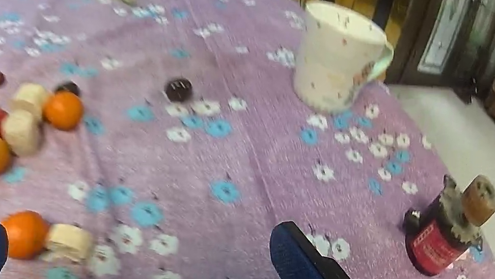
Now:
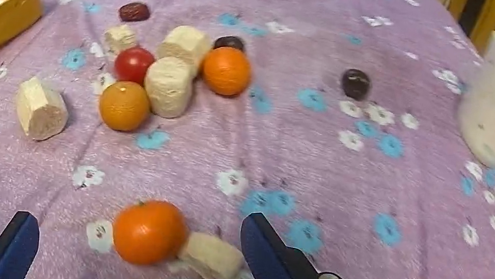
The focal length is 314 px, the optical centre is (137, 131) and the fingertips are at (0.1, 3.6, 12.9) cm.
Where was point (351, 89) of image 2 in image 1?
[175, 95]
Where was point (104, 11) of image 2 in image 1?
out of view
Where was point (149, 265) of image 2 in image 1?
[30, 259]
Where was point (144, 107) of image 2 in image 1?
[6, 153]
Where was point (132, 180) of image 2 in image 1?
[7, 206]
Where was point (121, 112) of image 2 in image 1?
out of view
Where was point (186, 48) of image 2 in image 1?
[29, 101]
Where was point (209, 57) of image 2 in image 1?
[48, 104]
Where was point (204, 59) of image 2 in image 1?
[46, 106]
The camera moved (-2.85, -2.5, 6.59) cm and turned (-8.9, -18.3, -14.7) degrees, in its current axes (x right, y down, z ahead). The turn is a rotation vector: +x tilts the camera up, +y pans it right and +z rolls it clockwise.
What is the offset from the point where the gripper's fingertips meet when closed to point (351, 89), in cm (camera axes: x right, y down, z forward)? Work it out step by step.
Match in image 1: (175, 95)
Lens distortion: too large to triangulate
Depth by eye ≈ 21.0 cm
Right of the camera ≈ 17.4 cm
Down from the camera ≈ -3.4 cm
From the fingertips = (right, down, depth) - fingertips = (17.4, -3.4, 21.0) - (0.1, 3.6, 12.9) = (17.3, -7.0, 8.1) cm
If I closed now, would that point be between the fingertips? no
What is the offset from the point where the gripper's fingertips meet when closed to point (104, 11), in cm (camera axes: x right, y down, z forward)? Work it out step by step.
Match in image 1: out of view, so can't triangulate
Depth by eye ≈ 30.3 cm
Right of the camera ≈ -3.3 cm
Down from the camera ≈ -12.2 cm
From the fingertips = (right, down, depth) - fingertips = (-3.3, -12.2, 30.3) - (0.1, 3.6, 12.9) = (-3.4, -15.8, 17.4) cm
If I closed now, would that point be between the fingertips? no
